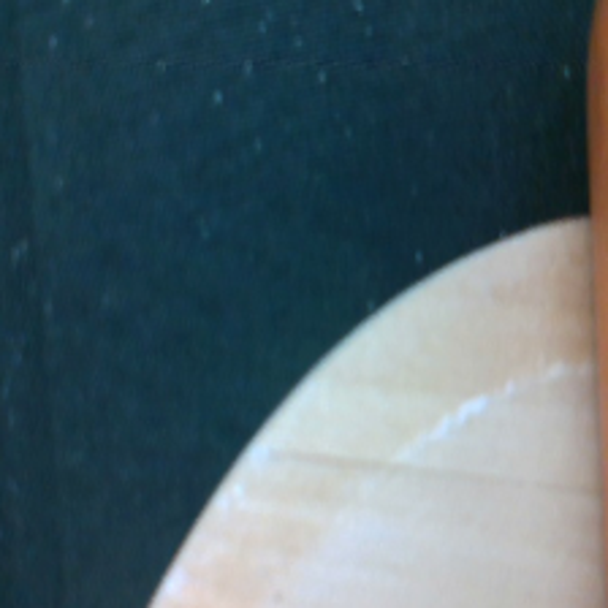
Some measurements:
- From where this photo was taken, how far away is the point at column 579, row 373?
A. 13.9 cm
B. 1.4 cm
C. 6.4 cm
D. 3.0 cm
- C.
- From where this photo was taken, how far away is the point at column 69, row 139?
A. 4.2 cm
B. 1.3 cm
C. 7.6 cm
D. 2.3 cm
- C.
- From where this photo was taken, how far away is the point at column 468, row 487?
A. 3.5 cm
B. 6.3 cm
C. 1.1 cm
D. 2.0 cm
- B.
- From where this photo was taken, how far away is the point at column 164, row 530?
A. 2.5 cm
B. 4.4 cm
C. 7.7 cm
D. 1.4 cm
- C.
